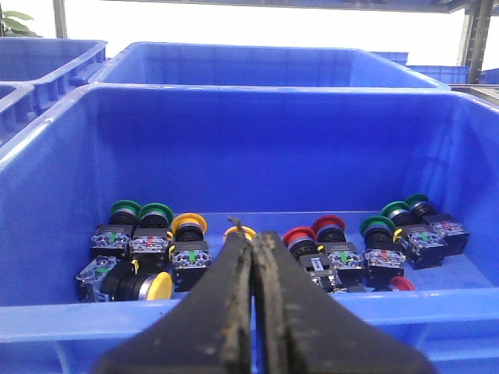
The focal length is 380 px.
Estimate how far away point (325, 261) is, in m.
0.36
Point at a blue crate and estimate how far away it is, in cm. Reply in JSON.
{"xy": [70, 65], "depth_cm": 49.2}
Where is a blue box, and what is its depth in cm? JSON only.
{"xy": [146, 62], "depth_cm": 69.9}
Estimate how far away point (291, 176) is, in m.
0.46
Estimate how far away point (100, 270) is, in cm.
33.9
